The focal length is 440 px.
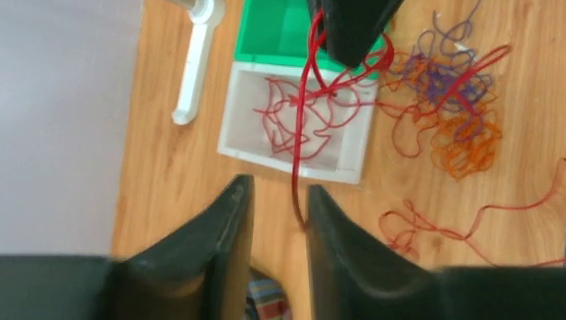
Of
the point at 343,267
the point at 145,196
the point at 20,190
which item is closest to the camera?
the point at 343,267

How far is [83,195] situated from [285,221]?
39.4 centimetres

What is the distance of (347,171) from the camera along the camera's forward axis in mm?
501

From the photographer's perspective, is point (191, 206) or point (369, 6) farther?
point (191, 206)

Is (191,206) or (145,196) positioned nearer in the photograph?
(191,206)

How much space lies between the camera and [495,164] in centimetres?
44.8

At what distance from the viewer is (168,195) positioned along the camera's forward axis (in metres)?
0.740

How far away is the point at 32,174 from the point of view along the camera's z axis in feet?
2.283

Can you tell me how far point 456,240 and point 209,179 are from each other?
0.372m

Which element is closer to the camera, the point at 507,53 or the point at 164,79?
the point at 507,53

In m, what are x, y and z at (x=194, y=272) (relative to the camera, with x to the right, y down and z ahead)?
(-0.014, 0.018, 0.070)

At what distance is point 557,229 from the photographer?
1.366ft

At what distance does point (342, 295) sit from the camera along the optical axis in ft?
0.225

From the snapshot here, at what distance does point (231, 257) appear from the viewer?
0.328 feet

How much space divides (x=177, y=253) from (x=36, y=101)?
71.1 cm

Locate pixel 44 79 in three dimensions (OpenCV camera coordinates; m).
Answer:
(-0.380, -0.128, 0.685)

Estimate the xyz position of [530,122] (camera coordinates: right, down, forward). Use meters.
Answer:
(0.245, -0.037, 0.430)

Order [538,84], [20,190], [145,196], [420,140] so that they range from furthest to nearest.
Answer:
[145,196], [20,190], [420,140], [538,84]

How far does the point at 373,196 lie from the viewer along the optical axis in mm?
526

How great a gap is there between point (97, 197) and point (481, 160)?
0.641 metres

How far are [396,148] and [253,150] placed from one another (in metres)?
0.181

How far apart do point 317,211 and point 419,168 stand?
40.6 centimetres

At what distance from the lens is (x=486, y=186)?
453mm
